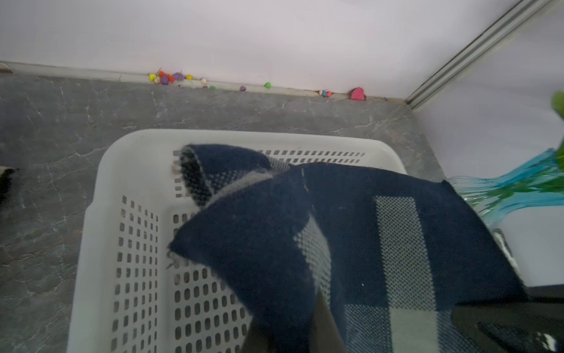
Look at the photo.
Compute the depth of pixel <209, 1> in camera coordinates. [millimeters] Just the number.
279

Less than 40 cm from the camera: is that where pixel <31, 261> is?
Yes

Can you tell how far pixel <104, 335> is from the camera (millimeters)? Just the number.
146

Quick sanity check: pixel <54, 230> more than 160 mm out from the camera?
Yes

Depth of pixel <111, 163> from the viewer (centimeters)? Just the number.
17.2

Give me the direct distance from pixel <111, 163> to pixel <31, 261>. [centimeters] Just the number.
13.9

